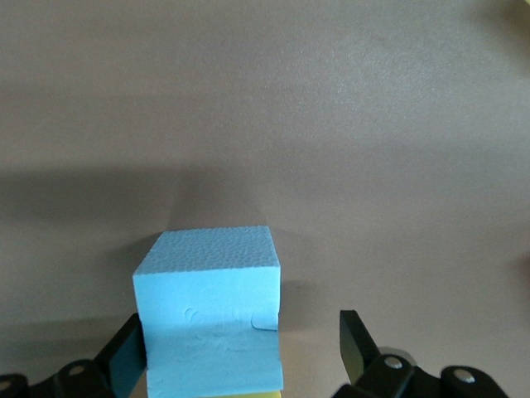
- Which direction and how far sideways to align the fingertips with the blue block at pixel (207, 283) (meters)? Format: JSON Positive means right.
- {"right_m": -0.013}
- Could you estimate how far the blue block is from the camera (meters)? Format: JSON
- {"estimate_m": 0.128}
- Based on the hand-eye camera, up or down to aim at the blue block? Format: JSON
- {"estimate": "up"}
